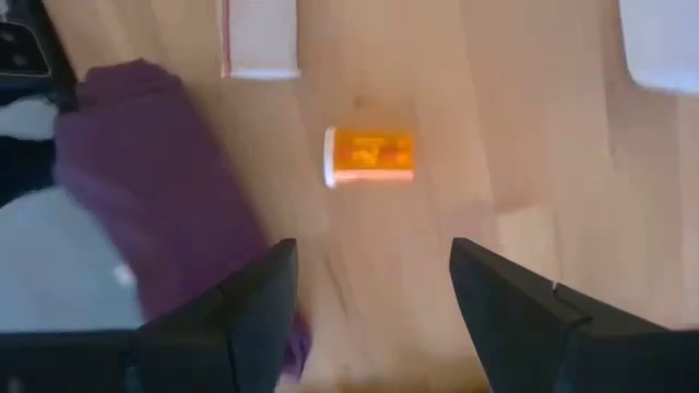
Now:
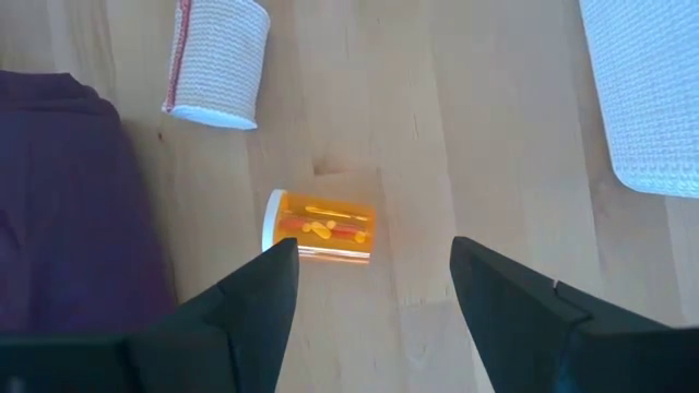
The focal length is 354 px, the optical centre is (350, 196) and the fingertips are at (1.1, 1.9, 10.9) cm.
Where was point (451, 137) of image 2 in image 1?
[475, 57]
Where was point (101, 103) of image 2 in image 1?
[170, 79]
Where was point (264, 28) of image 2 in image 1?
out of view
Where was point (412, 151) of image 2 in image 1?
[440, 75]
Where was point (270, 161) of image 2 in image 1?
[316, 101]
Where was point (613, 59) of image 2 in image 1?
out of view
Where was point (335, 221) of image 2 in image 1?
[379, 148]
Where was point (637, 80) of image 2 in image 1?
out of view
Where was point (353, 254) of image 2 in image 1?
[397, 173]
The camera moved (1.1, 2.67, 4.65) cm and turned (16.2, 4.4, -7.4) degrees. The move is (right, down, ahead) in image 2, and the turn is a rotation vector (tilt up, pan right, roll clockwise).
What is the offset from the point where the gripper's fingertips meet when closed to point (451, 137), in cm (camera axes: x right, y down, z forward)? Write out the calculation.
Same point in image 1: (475, 57)
Lens distortion: small
Corrected for the turn = (475, 57) rotated by (-16.2, -4.4, 7.4) degrees = (448, 179)
Disparity in y = 179 − 137 = 42 px
Pixels from centre = 179 − 196 = -17 px
Depth = (focal length × move down − pixels from centre × move ahead) / disparity = (354 × 2.67 − (-17) × 4.65) / 42 = (945.18 − (-79.05)) / 42 = 1024.23 / 42 = 24.4 cm
Right of the camera = (x − centre x) × depth / focal length = (451 − 350) × 24.4 / 354 = 7.0 cm
Down from the camera = (y − centre y) × depth / focal length = (137 − 196) × 24.4 / 354 = -4.1 cm
From the fingertips = (right, down, depth) − fingertips = (7.0, -4.1, 24.4) − (1.1, 1.9, 10.9) = (5.9, -6.0, 13.5) cm
Between the fingers? no
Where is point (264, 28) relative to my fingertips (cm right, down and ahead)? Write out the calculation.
Same point in image 1: out of view, so can't triangulate
Depth ≈ 22.8 cm
Right of the camera = (x − centre x) × depth / focal length = (264 − 350) × 22.8 / 354 = -5.5 cm
Down from the camera = (y − centre y) × depth / focal length = (28 − 196) × 22.8 / 354 = -10.8 cm
From the fingertips = (right, down, depth) − fingertips = (-5.5, -10.8, 22.8) − (1.1, 1.9, 10.9) = (-6.6, -12.7, 11.9) cm
Between the fingers? no
